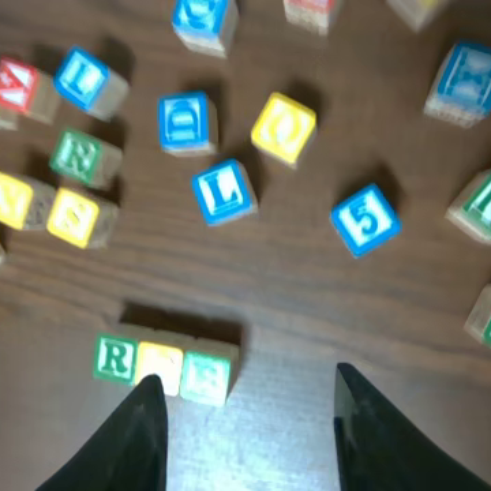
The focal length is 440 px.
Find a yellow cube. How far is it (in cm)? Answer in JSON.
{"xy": [285, 127], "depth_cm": 25.7}
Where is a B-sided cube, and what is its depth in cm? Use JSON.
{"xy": [473, 74], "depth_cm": 23.5}
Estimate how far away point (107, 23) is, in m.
0.31
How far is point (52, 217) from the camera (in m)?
0.29
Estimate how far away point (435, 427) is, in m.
0.28
